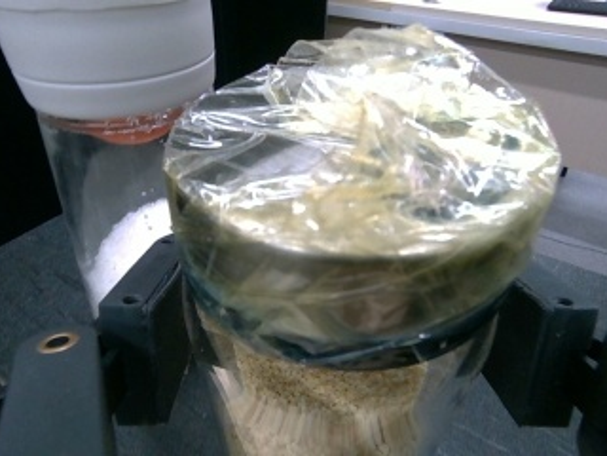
quick q: the white-lidded jar seen at (105,65) under 4 cm from the cam? (yes/no) No
Say which is nearer to the lens: pixel (109,342) or pixel (179,101). Pixel (109,342)
What distance separates pixel (533,35) from the camera? [centimetres] Around 123.5 cm
Can you tell how much farther the camera is from pixel (494,57) than from pixel (202,78)? [centimetres] Around 122.8 cm
how far is the white-lidded jar seen at (105,65) from pixel (494,57) in real life
[centimetres] Around 150.1 cm
Is pixel (528,84) nearer than 60 cm to the camera or not? (yes/no) No
Is the camera more than 11 cm away from pixel (156,282)? (yes/no) No
What is the true 3D distance from pixel (179,101) to pixel (156,282)? [centimetres] Around 6.0 cm
